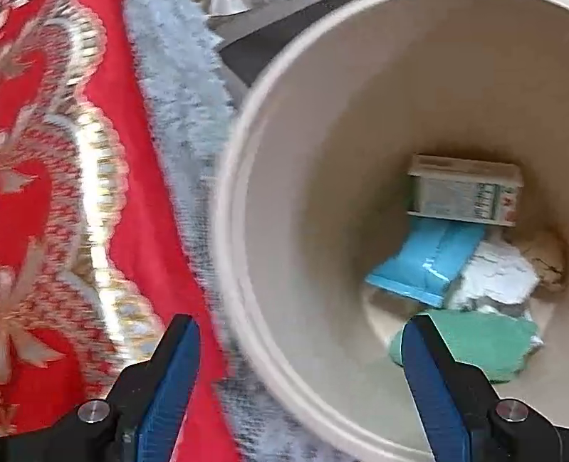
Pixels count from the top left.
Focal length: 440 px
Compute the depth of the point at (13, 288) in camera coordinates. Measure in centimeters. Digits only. 20.8
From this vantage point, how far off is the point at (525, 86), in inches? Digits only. 10.3
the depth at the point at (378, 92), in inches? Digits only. 11.6
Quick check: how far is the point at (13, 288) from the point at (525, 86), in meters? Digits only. 0.347
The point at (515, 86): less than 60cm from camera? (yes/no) yes
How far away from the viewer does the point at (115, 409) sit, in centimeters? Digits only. 7.9
